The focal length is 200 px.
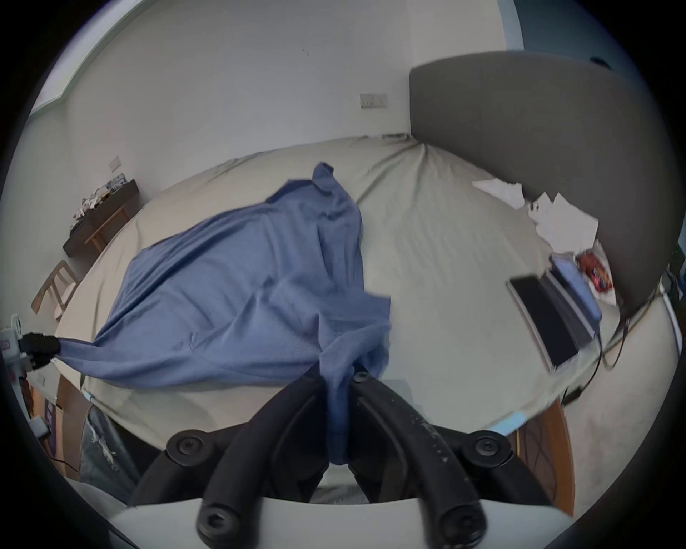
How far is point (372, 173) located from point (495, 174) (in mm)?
463

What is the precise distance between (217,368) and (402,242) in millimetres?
321

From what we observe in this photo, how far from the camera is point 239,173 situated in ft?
2.716

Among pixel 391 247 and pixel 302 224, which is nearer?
pixel 391 247

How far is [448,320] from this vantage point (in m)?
0.225

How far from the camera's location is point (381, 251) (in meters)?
0.319

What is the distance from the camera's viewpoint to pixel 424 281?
270mm

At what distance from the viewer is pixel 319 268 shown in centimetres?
28.0

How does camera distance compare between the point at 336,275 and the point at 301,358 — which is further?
the point at 336,275

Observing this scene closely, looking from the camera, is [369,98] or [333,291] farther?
[369,98]

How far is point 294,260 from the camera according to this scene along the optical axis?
0.295 m

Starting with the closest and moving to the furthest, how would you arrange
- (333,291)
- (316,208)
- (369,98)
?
1. (333,291)
2. (316,208)
3. (369,98)

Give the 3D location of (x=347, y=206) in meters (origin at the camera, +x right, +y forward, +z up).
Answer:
(0.008, 0.381, 0.135)

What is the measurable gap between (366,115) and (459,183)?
0.977 m

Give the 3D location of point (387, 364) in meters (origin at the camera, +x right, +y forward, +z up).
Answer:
(0.047, 0.199, -0.095)

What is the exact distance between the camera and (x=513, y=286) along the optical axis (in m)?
0.236

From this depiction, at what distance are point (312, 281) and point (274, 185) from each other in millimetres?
490

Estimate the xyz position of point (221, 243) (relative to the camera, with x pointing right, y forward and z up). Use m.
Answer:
(-0.256, 0.376, 0.067)

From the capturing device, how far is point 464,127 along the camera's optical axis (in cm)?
59.5

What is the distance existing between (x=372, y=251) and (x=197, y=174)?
4.999 feet

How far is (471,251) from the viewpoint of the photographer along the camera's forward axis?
30.2 centimetres

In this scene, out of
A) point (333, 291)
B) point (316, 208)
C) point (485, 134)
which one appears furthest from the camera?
point (485, 134)

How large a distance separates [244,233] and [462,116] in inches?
36.64
